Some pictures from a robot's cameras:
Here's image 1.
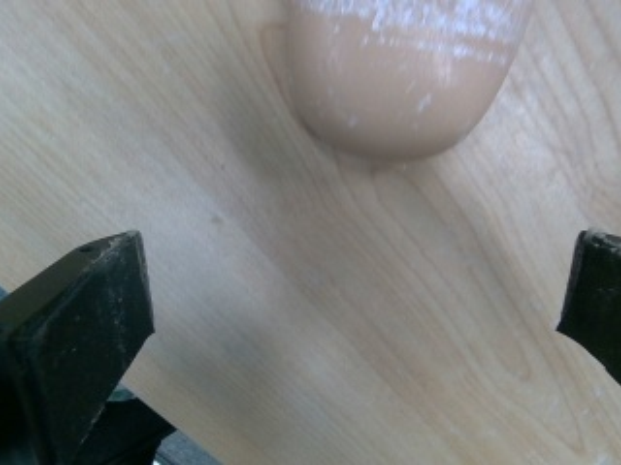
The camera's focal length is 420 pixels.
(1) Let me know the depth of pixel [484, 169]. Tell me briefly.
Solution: About 128 millimetres from the camera.
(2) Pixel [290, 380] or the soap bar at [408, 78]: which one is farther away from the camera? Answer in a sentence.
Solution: Pixel [290, 380], it's more distant.
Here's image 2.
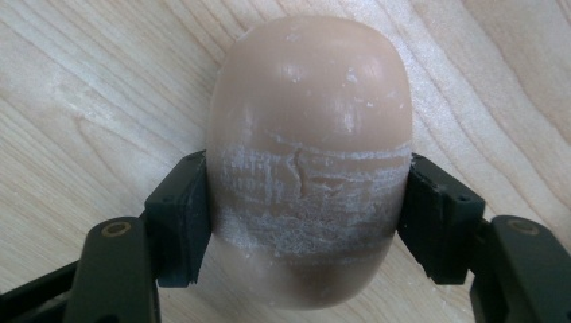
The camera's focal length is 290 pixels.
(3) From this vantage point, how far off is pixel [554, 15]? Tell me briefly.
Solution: Roughly 86 millimetres from the viewpoint.
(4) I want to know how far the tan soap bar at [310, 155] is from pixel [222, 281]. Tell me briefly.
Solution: Approximately 79 millimetres.
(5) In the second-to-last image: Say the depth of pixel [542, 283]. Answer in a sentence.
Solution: I'd estimate 142 millimetres.
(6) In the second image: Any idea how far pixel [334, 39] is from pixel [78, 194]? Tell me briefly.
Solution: Somewhere around 102 millimetres.
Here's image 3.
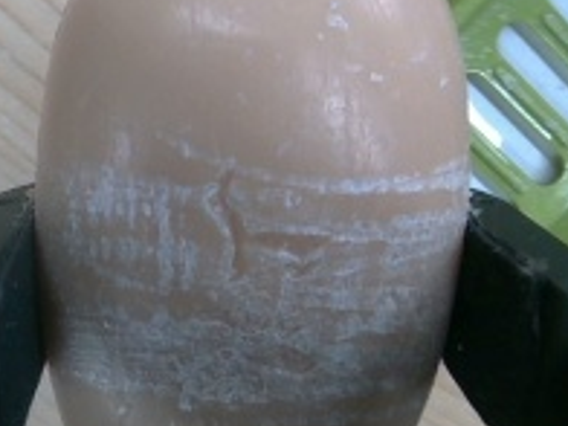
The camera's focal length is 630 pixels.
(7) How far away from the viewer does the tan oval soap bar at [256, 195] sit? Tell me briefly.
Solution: 69 millimetres from the camera.
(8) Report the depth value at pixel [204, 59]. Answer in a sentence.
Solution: The depth is 66 millimetres.
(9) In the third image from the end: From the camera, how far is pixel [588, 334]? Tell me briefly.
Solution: Estimated at 82 millimetres.
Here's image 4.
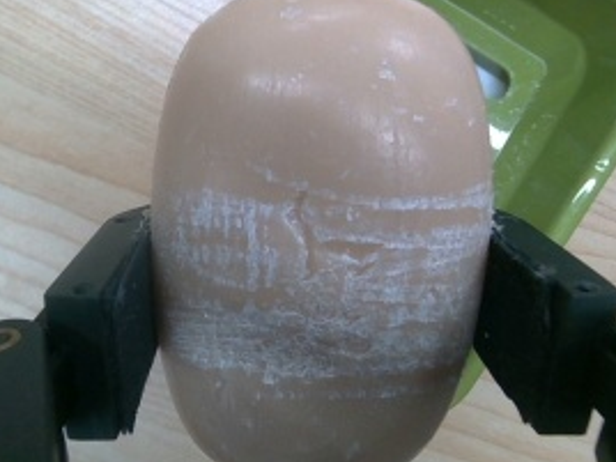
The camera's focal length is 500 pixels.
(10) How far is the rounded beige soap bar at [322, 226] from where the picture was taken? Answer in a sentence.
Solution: I'd say 70 millimetres.
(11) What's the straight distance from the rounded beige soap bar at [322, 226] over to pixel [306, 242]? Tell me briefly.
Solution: 3 millimetres
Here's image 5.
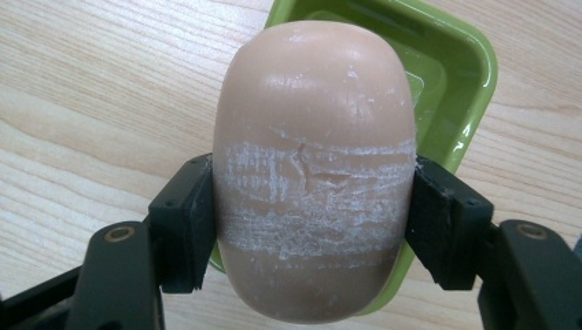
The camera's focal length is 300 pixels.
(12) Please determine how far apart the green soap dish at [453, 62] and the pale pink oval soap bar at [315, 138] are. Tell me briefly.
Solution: Best guess: 97 millimetres.
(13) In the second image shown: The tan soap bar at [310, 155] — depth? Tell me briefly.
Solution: 66 millimetres or so.
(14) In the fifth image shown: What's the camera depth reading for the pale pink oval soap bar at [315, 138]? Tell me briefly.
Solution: Approximately 69 millimetres.
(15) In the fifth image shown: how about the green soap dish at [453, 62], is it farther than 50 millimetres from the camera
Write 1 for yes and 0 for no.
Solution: 1
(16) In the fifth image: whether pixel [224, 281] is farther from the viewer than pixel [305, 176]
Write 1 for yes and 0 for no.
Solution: 1
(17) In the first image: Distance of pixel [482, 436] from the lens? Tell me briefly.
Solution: Estimated at 169 millimetres.
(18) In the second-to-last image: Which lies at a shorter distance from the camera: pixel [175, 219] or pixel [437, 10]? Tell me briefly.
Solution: Pixel [175, 219], by the look of it.
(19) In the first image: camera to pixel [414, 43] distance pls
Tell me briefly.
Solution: 90 millimetres.
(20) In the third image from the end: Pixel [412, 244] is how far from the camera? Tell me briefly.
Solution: 77 millimetres.
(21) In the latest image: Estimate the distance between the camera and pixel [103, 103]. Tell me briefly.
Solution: About 148 millimetres.
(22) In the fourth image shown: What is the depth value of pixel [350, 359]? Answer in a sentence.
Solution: Pixel [350, 359] sits about 76 millimetres away.
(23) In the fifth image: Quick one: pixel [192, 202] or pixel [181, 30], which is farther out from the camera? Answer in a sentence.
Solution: Pixel [181, 30] is further.
